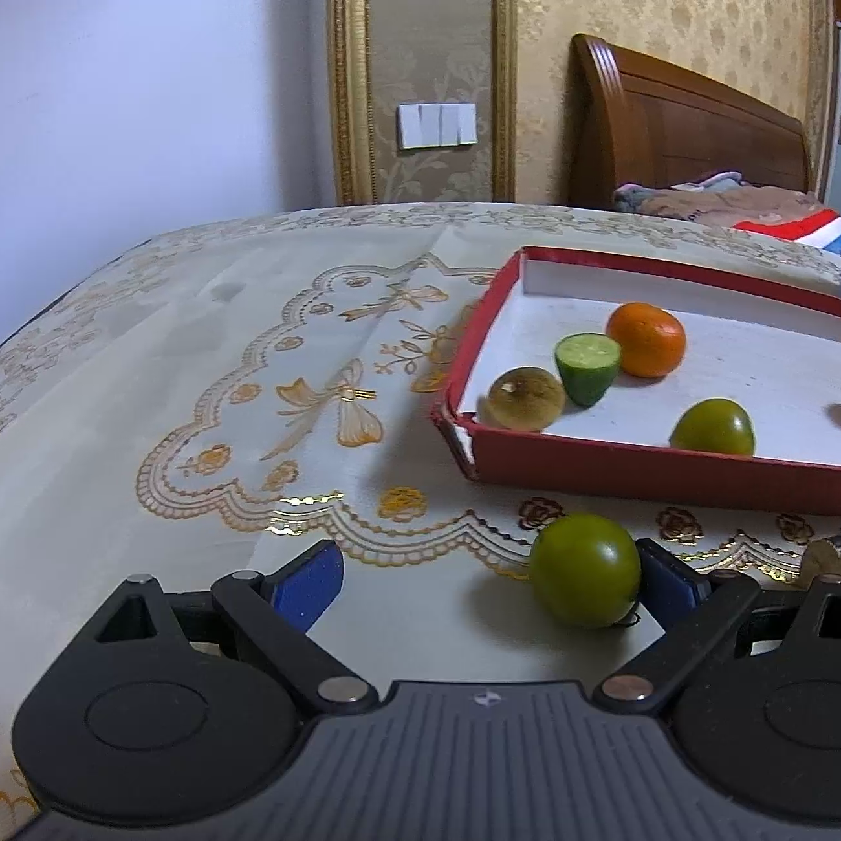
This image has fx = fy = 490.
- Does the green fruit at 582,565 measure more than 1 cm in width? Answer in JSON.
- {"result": true}
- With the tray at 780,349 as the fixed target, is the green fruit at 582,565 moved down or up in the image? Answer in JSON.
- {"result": "up"}
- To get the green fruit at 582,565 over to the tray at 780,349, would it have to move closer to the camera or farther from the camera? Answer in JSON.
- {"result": "farther"}
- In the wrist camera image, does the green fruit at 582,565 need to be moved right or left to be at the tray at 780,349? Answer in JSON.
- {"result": "right"}
